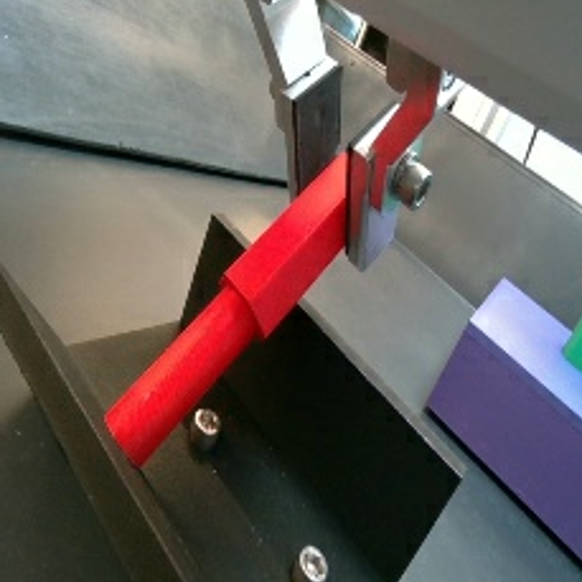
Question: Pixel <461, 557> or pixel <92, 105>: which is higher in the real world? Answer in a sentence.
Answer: It's pixel <92, 105>.

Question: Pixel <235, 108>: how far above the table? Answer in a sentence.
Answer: It's 4.2 centimetres up.

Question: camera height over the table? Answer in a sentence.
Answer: It's 10.6 centimetres up.

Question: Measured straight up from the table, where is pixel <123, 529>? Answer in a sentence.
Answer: Its height is 3.6 centimetres.

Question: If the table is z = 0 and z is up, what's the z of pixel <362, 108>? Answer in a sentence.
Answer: It's 9.4 centimetres up.

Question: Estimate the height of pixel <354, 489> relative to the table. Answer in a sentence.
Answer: Its height is 2.1 centimetres.

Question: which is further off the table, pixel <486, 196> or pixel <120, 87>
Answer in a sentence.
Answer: Pixel <486, 196> is higher.

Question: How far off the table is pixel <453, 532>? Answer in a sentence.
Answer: It's 0.0 centimetres up.

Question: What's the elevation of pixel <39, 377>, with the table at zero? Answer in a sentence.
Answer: Its height is 3.6 centimetres.

